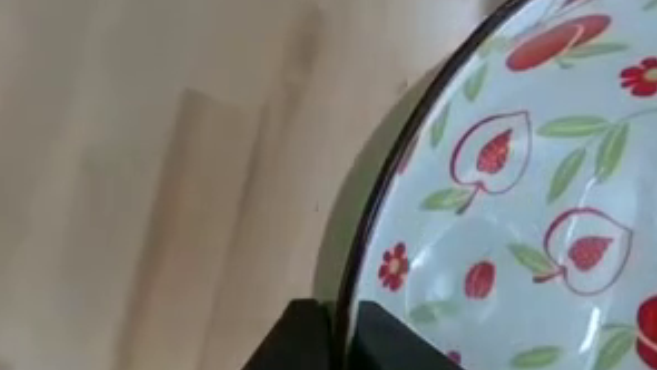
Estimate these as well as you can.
Of pixel (442, 141) and pixel (194, 134), the one farther from the camera is pixel (194, 134).
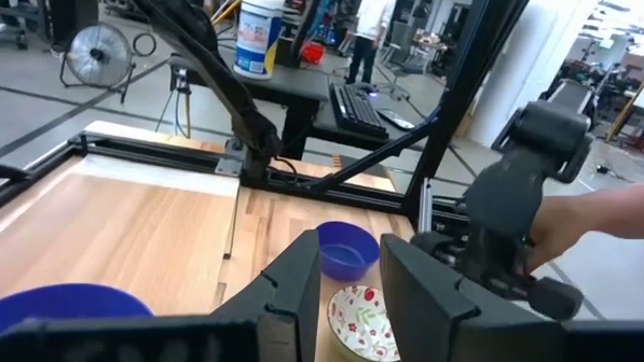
Of pixel (619, 141) and pixel (305, 49), the one farther from the camera is pixel (619, 141).
